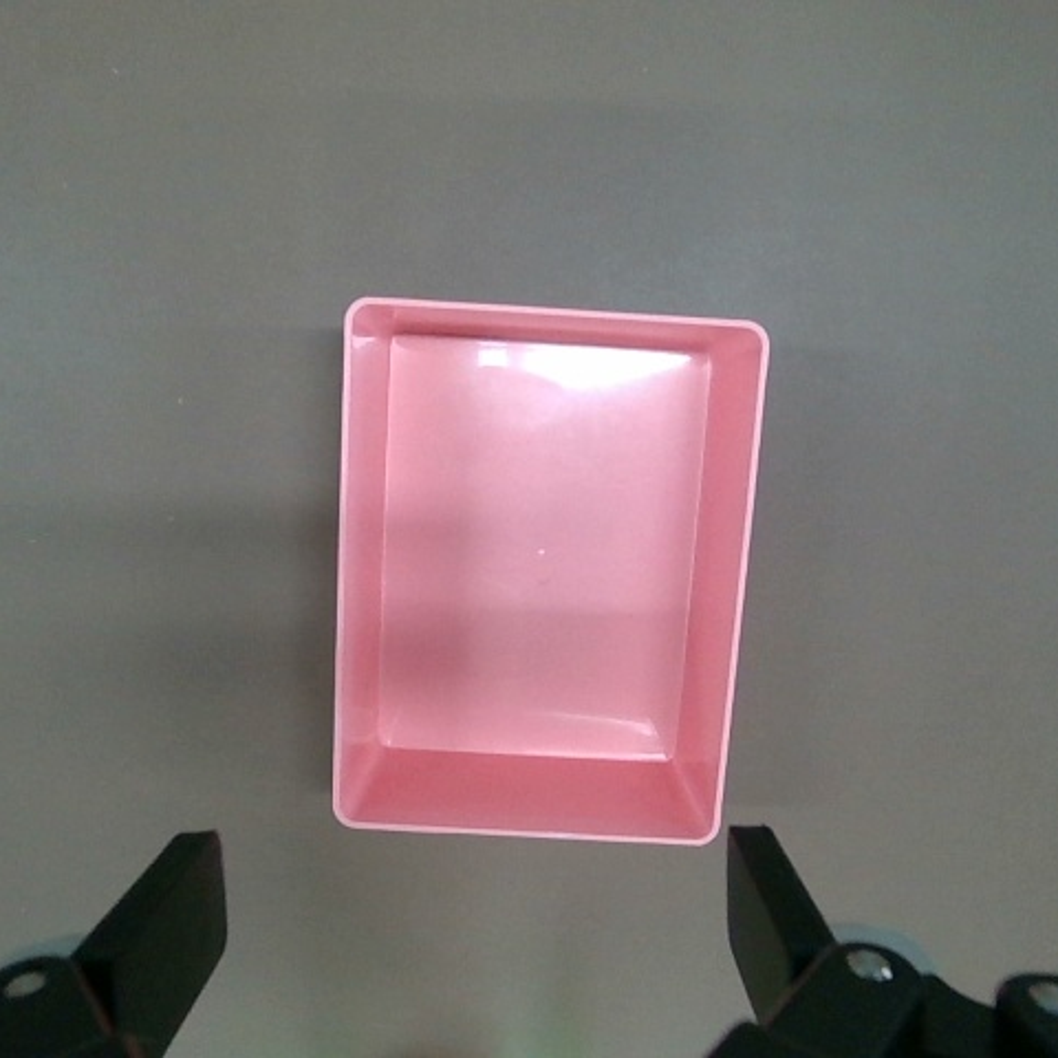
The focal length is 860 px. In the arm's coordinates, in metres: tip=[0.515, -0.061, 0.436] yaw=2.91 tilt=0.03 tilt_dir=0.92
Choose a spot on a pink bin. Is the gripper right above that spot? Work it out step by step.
Pink bin: pixel (538, 552)
Where the gripper would land: (518, 526)
Gap right in the image: about 0.014 m
Gap up in the image: about -0.018 m
Image right, in the arm's axes = (cos(yaw), sin(yaw)) = (cos(2.91), sin(2.91)) = (-0.973, 0.230)
Image up, in the arm's axes = (-sin(yaw), cos(yaw)) = (-0.230, -0.973)
Move = gap right * image right + gap up * image up = 0.014 * (-0.973, 0.230) + (-0.018) * (-0.230, -0.973) = (-0.009, 0.021) m
Target = tip + move = (0.515, -0.061) + (-0.009, 0.021) = (0.506, -0.040) m
Distance to move = sqrt((-0.009)^2 + 0.021^2) = 0.023 m
Lined up (within 0.02 m)? 0.023 >= 0.02, so no
